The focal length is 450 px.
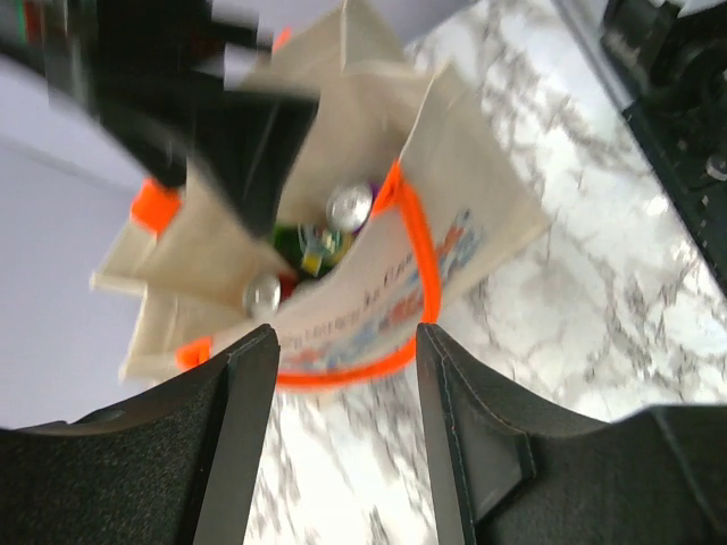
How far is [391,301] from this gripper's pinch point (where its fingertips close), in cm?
23.0

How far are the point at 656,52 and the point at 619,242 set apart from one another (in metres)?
0.17

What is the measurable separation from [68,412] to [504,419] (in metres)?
0.70

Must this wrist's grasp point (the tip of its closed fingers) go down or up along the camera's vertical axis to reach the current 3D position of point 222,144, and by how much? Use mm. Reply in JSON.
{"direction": "up", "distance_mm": 73}

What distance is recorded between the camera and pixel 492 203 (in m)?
0.39

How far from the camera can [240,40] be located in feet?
0.60

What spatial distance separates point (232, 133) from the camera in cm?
18.2

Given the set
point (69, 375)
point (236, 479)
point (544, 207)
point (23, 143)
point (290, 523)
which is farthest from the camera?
point (23, 143)

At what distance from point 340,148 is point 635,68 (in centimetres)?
25.2

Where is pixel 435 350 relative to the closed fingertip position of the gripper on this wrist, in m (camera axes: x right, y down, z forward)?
(0.025, 0.000, -0.033)

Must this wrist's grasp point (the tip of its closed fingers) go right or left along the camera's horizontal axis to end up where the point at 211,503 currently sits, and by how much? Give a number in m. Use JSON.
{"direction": "left", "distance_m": 0.023}

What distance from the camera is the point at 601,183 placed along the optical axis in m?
0.45

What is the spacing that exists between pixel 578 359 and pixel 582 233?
0.12 m

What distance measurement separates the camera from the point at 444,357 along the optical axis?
109mm

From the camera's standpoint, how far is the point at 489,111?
0.53 meters

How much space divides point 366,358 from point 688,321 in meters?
0.30

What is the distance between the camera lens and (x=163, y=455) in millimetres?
65

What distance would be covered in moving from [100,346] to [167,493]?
716 millimetres

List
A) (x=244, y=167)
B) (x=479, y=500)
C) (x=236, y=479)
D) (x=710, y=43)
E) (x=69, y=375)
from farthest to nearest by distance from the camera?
(x=69, y=375)
(x=710, y=43)
(x=244, y=167)
(x=236, y=479)
(x=479, y=500)

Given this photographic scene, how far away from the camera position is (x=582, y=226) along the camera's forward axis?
0.44m

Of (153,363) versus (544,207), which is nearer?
(153,363)

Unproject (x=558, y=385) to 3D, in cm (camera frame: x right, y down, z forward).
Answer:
(18.1, 10.1, 42.0)

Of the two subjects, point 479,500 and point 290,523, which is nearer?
point 479,500

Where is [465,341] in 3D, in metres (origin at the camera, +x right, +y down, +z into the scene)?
(0.104, 0.067, 0.475)

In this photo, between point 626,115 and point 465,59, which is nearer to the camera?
point 626,115

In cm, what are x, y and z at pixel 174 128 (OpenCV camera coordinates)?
(-6.9, -5.3, 15.8)

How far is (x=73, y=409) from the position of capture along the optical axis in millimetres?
606
